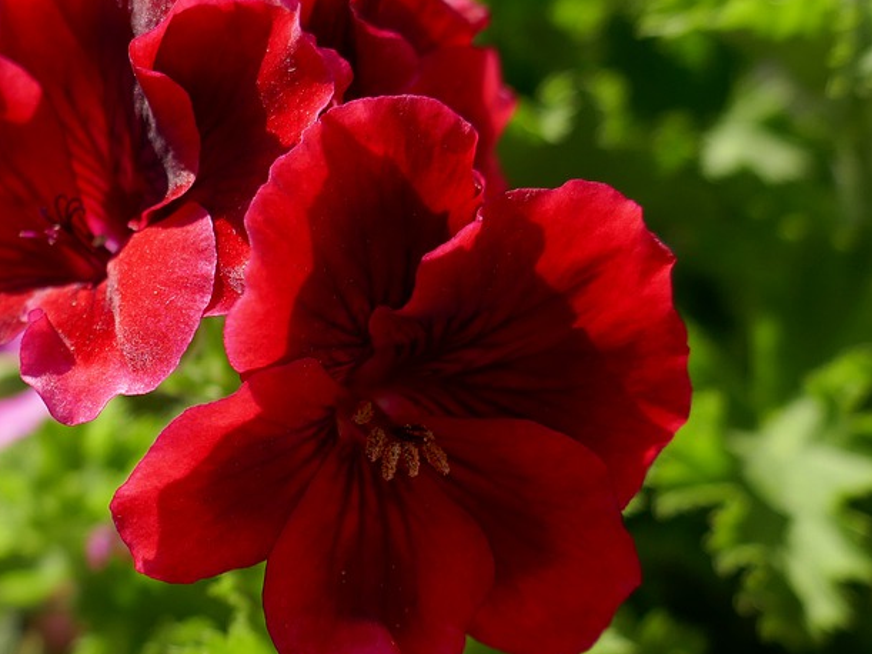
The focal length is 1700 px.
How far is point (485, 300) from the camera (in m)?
0.149
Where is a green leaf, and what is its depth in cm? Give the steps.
Pixel: (801, 519)
Opposite edges: (787, 637), (817, 400)
Size in pixels = √((817 − 787)² + (637 − 400)²) = 239 px
Actual size ≈ 2.9 cm
Distance from the camera = focal length × actual size ÷ size in pixels = 1700 × 2.9 ÷ 239 = 20.6 cm
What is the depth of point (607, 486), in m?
0.143
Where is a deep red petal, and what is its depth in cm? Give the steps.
Pixel: (550, 324)
Opposite edges: (418, 277), (688, 379)
Size in pixels = √((688 − 418)² + (379 − 277)²) = 289 px
Actual size ≈ 2.5 cm
Distance from the camera = focal length × actual size ÷ size in pixels = 1700 × 2.5 ÷ 289 = 14.7 cm
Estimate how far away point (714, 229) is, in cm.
23.4
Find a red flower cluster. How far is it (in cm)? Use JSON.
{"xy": [287, 229], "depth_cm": 13.9}
